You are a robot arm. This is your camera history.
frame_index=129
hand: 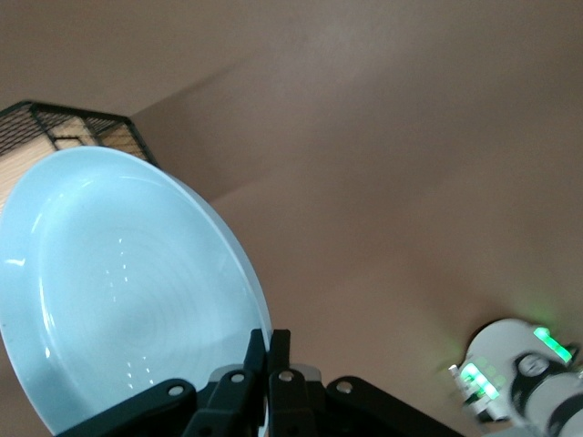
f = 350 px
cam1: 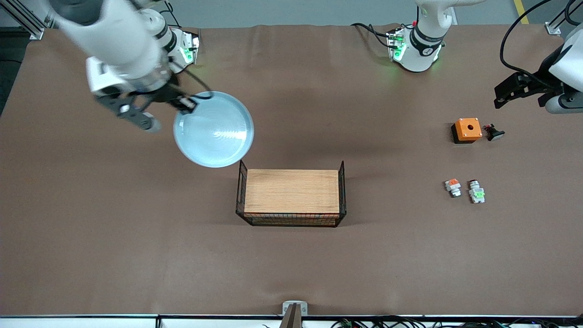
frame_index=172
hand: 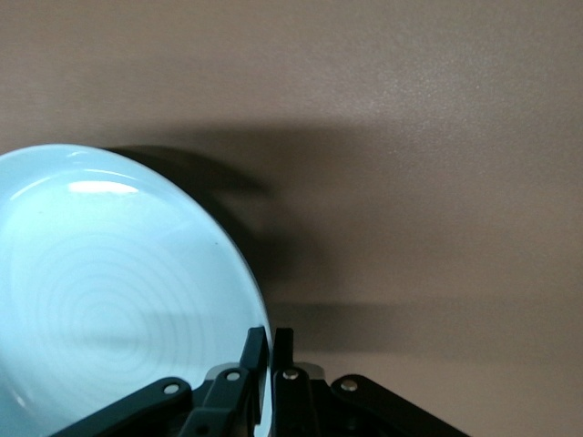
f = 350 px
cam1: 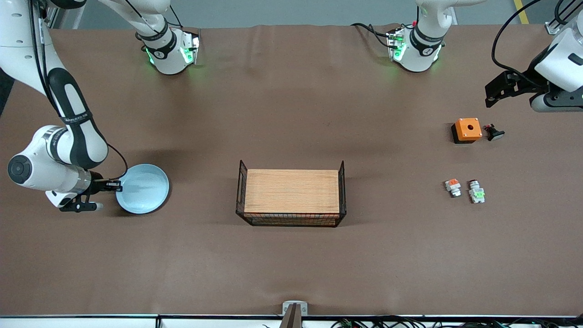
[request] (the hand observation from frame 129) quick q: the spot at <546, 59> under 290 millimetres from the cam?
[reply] no
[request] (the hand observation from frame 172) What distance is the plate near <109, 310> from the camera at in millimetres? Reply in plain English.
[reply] Depth: 173 millimetres.
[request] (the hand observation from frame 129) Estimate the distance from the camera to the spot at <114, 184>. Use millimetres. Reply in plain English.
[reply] It's about 167 millimetres away.
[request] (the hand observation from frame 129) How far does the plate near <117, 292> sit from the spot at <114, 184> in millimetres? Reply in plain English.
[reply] About 58 millimetres apart.
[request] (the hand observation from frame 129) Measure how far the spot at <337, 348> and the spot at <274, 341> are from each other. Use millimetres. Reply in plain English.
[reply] Roughly 569 millimetres.
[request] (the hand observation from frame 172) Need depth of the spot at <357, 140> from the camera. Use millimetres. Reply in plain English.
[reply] Maybe 152 millimetres.
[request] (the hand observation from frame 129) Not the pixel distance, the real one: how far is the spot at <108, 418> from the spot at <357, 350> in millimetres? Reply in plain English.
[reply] Close to 636 millimetres.
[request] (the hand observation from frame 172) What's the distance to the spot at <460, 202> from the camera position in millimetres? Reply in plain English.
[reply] Approximately 154 millimetres.
